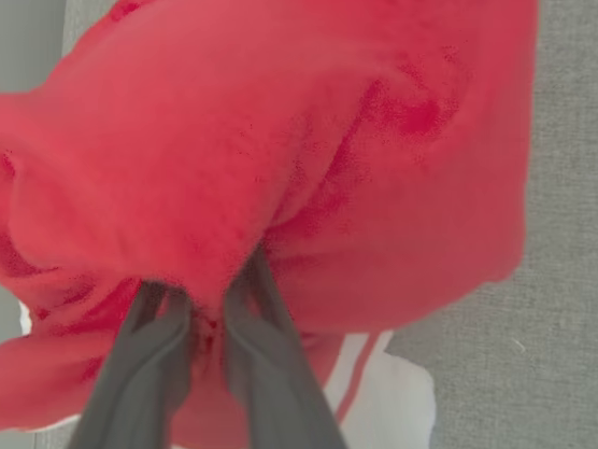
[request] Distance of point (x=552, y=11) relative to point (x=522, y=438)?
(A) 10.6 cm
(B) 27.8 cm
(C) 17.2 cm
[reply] C
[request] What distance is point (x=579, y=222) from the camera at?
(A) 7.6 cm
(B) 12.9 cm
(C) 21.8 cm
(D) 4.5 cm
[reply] C
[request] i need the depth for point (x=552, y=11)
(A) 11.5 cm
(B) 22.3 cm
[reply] B
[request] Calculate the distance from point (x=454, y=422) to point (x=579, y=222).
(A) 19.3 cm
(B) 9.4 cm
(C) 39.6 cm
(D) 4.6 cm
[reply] B
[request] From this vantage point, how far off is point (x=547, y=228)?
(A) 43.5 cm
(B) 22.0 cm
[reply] B
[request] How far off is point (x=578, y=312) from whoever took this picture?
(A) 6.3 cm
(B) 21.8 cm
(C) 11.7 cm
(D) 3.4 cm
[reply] B
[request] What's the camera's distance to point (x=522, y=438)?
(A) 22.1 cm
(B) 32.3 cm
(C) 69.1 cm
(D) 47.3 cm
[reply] A
